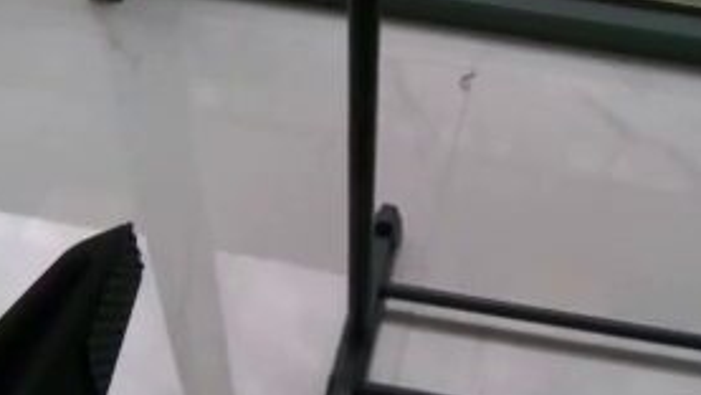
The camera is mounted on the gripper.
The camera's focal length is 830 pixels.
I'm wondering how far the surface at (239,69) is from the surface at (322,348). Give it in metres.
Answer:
0.562 metres
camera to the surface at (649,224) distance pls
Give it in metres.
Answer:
1.096 metres
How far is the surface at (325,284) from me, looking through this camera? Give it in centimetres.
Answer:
99.6 centimetres
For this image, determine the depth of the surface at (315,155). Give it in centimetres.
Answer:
117.5 centimetres
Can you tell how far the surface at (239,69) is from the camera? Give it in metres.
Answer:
1.326 metres
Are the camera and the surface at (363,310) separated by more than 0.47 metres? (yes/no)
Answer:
yes
